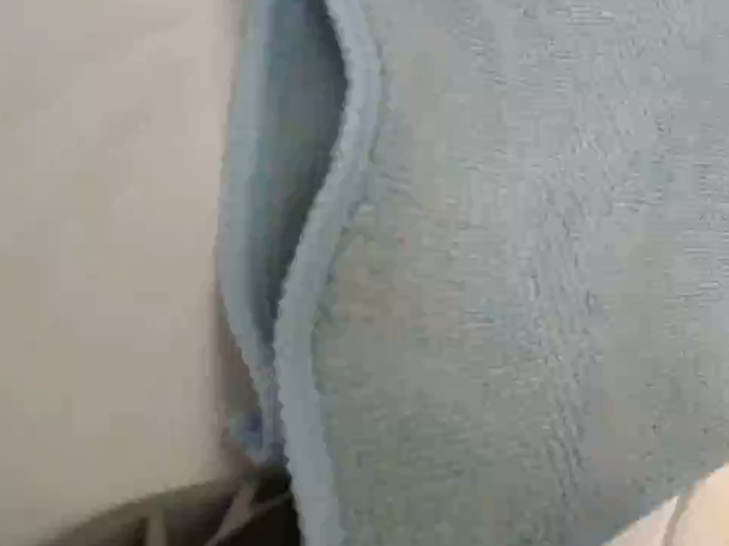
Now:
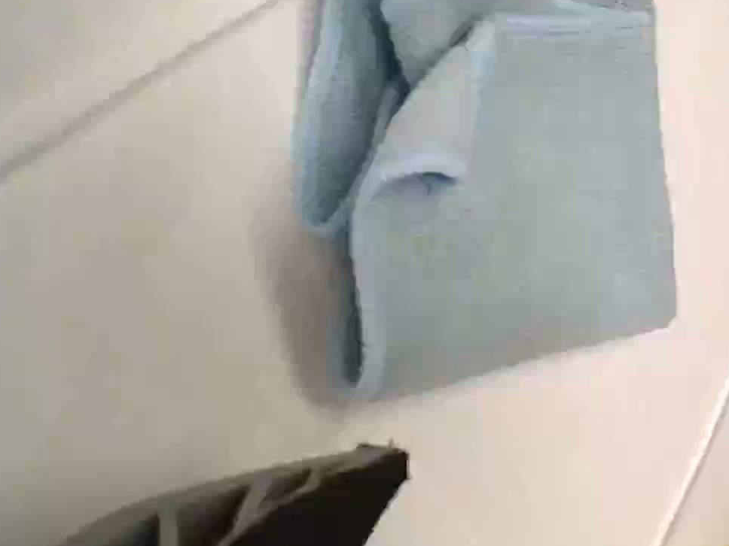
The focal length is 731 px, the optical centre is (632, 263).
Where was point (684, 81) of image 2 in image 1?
out of view
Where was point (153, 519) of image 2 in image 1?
on the gripper
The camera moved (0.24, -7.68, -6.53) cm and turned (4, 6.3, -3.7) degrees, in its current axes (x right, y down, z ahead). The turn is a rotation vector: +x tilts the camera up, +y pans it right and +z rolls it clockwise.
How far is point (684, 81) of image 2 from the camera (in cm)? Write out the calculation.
Same point in image 1: out of view, so can't triangulate
Estimated depth ≈ 31.7 cm
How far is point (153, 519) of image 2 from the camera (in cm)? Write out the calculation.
Same point in image 1: it moves with the camera, so can't triangulate
Estimated depth ≈ 7.6 cm
